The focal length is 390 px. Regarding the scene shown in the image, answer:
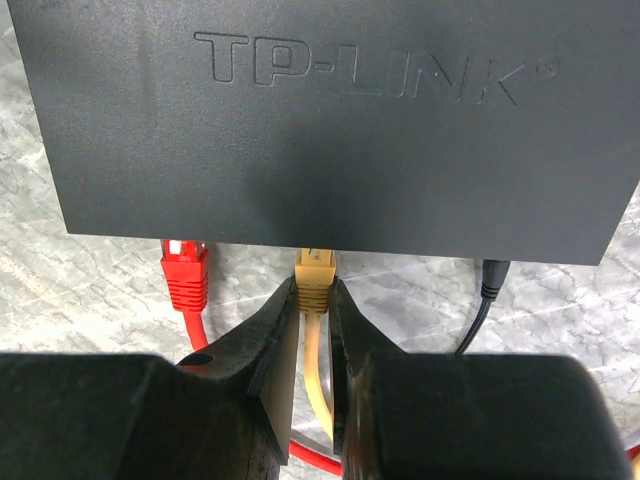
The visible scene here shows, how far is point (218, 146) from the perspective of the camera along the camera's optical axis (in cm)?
10.1

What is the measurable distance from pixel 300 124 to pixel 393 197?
0.103 ft

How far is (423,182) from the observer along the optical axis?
0.10m

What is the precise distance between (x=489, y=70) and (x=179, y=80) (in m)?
0.07

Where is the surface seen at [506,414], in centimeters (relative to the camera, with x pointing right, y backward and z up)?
(1.4, -3.2, -1.4)

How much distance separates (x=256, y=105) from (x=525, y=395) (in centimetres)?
8.5

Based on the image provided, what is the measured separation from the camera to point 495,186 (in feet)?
0.34

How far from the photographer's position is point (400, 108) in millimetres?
96

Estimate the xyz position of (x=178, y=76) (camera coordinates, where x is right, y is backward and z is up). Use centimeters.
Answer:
(-3.5, -9.2, 3.8)

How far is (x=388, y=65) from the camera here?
0.09 meters

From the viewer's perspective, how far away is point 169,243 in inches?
5.03

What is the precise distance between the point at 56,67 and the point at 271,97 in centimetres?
5.1

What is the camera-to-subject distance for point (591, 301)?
6.20 inches

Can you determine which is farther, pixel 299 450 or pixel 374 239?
pixel 299 450

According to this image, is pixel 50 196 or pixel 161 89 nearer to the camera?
pixel 161 89

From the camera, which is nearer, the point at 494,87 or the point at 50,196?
the point at 494,87

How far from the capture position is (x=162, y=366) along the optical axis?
0.04 meters

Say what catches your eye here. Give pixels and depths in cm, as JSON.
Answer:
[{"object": "switch", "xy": [330, 130], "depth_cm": 9.8}, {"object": "black power plug", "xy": [490, 280], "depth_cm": 14.5}, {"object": "red plug", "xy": [185, 272], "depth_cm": 13.3}, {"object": "yellow plug", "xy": [314, 272], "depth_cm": 13.3}]
